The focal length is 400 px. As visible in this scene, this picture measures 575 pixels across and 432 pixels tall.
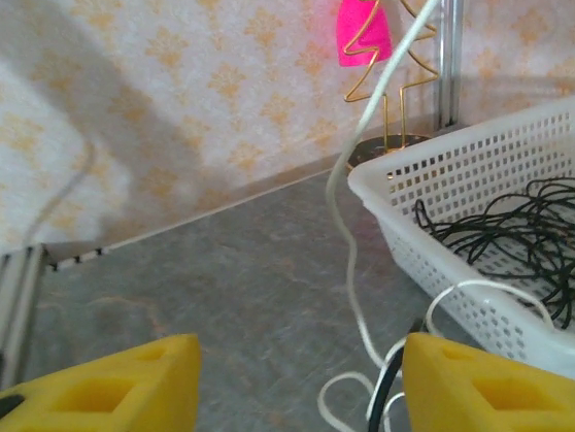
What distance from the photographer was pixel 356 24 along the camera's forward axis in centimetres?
56.6

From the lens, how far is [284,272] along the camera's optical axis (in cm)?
44.4

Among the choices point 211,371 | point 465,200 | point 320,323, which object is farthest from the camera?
point 465,200

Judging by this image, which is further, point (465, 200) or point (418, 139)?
point (418, 139)

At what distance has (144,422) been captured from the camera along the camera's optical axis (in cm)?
6.5

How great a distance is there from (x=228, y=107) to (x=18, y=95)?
270 mm

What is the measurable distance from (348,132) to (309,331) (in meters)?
0.442

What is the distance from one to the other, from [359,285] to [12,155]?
47.4 centimetres

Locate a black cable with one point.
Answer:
(379, 411)

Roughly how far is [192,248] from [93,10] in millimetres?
320

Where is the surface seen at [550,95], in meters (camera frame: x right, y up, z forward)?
(0.390, 0.179, 0.573)

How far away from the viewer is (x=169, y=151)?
1.998 ft

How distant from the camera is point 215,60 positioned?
0.577 metres

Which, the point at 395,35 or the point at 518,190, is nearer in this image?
the point at 518,190

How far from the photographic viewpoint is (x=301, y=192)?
0.589m

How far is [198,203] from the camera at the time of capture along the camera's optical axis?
0.666 meters

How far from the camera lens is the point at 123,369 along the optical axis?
7.5 centimetres

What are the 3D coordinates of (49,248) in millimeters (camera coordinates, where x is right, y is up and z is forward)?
(-350, -48, 604)
